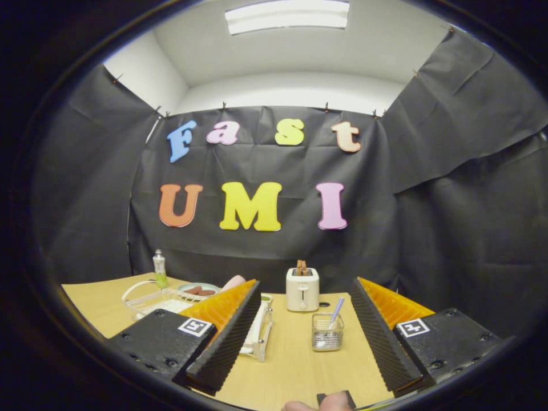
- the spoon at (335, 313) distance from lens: 354 mm
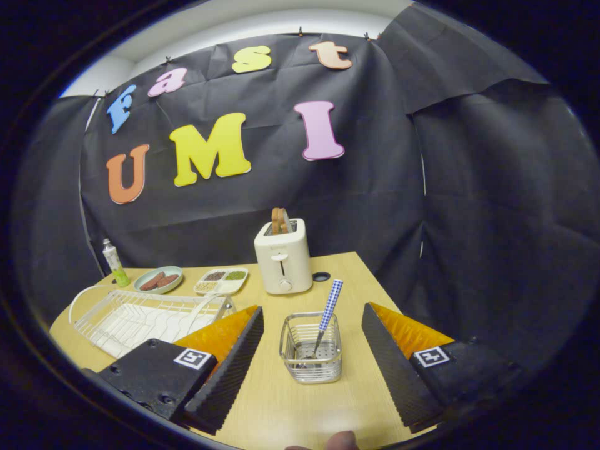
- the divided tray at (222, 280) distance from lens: 571 mm
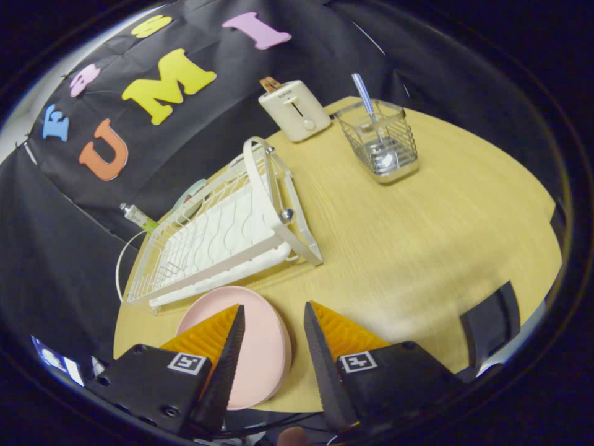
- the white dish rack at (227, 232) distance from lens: 362 mm
